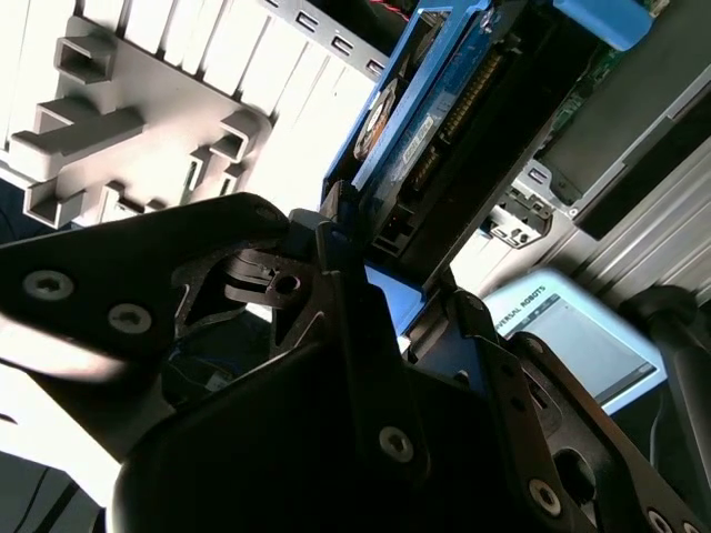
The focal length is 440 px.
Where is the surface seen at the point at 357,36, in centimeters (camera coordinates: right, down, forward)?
(0.2, -12.2, 23.4)

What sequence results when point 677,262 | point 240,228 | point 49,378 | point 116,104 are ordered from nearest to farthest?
1. point 49,378
2. point 240,228
3. point 116,104
4. point 677,262

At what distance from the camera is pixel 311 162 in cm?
44.7

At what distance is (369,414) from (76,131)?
400mm

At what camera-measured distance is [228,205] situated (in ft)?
0.340

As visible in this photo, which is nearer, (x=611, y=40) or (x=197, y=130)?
(x=611, y=40)

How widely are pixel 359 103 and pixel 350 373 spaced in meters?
0.379

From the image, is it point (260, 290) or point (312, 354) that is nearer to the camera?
point (312, 354)

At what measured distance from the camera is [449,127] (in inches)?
4.76

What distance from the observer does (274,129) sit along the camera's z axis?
1.426ft

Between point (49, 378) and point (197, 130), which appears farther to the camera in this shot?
point (197, 130)

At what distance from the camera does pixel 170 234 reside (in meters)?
0.088

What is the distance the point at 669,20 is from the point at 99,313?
1.426ft

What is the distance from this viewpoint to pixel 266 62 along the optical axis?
0.405 m

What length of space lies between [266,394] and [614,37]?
11.1cm

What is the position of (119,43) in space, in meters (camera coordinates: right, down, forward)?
(-0.218, -0.205, 0.405)

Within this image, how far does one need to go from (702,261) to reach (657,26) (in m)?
0.252

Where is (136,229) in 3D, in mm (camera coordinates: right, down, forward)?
(-42, -7, 85)

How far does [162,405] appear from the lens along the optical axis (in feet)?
0.225

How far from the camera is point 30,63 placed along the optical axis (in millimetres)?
425

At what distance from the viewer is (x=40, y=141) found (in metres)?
0.322

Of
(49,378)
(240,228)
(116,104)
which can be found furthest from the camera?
(116,104)

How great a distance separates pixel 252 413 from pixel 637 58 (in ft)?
1.374
